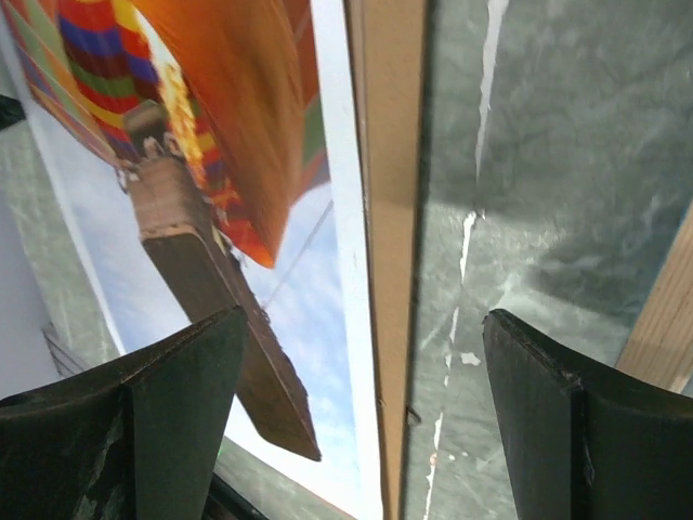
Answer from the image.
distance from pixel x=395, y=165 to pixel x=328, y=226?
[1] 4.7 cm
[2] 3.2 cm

1

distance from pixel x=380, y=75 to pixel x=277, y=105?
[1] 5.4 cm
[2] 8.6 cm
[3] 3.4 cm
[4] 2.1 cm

1

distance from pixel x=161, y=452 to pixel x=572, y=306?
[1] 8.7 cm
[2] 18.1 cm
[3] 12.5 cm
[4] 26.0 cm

3

